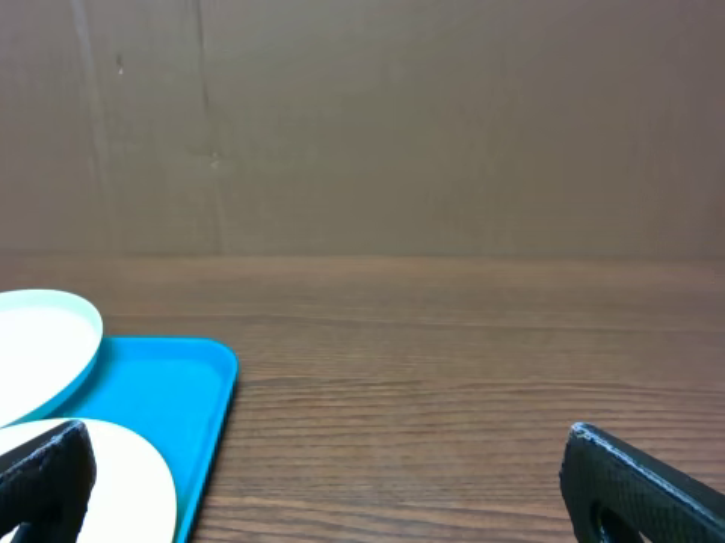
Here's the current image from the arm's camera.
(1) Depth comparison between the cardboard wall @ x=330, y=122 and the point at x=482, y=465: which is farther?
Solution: the cardboard wall @ x=330, y=122
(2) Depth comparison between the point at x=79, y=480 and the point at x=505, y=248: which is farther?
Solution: the point at x=505, y=248
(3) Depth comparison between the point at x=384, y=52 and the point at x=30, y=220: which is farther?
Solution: the point at x=30, y=220
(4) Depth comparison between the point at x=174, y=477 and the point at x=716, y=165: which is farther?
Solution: the point at x=716, y=165
